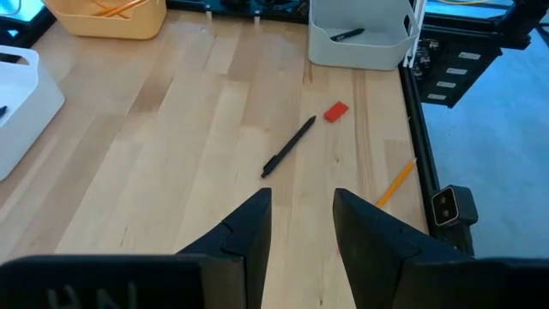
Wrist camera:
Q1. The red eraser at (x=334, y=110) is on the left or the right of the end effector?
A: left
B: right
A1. B

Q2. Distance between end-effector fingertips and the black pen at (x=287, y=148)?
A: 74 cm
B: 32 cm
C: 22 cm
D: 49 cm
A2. B

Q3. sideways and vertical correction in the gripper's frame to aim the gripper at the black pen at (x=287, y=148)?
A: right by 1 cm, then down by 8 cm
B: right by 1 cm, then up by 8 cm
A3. A

